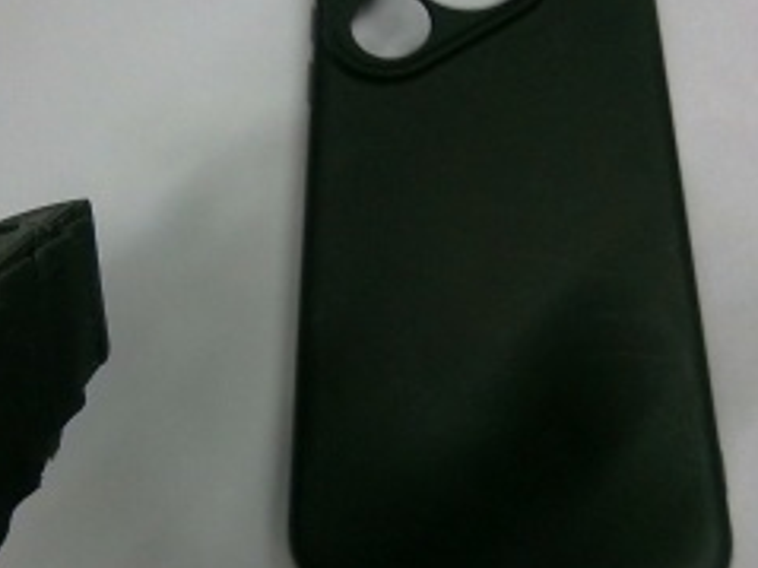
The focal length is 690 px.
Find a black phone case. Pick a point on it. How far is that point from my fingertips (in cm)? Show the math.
Where the fingertips would meet: at (440, 244), depth ≈ 11.2 cm
Black phone case: at (505, 442), depth ≈ 12.3 cm
Ahead = object depth - fingertip depth = 12.3 - 11.2 = 1.1 cm
Right of the fingertips ≈ 1.3 cm
Down from the fingertips ≈ 3.6 cm
Total distance = sqrt(ahead^2 + right^2 + down^2) = sqrt(1.1^2 + 1.3^2 + 3.6^2) = 4.0 cm
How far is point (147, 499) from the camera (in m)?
0.13
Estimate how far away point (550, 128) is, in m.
0.14
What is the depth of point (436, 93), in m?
0.15
